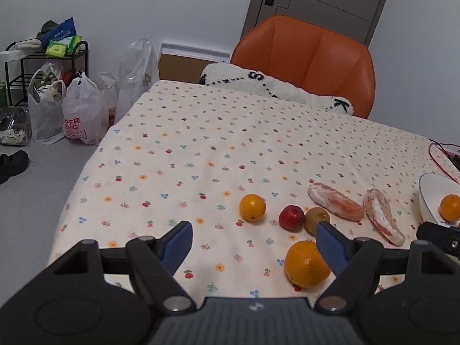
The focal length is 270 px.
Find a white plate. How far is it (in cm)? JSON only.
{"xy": [434, 185], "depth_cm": 36.3}
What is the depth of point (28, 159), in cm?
107.4
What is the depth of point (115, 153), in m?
0.273
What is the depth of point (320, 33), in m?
0.833
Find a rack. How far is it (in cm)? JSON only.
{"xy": [81, 47], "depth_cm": 130.7}
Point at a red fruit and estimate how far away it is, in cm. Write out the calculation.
Position in the image: (291, 218)
Opposite edges: (279, 214), (304, 221)
Size in pixels = √((304 - 279)² + (221 - 214)²) = 26 px
Real size ≈ 2.5 cm
Distance from the camera = focal length × real size / size in pixels = 270 × 2.5 / 26 = 26.0 cm
